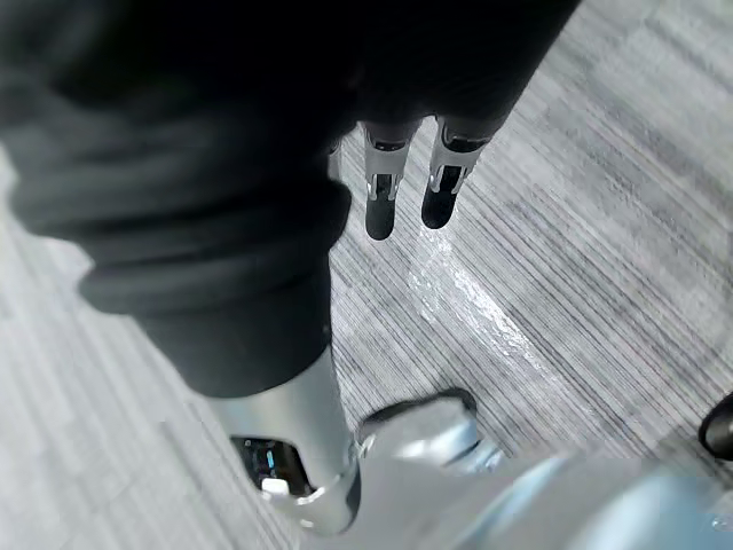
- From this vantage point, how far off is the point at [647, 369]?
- approximately 0.452m
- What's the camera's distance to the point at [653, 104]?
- approximately 0.488m
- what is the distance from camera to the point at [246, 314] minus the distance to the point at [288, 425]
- approximately -0.041m
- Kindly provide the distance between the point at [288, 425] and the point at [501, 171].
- approximately 0.535m
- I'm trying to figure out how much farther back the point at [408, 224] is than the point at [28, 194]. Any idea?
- approximately 0.504m
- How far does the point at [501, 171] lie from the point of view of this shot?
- approximately 0.526m
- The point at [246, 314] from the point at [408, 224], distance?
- approximately 0.513m
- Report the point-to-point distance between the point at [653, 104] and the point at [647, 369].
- approximately 0.373m
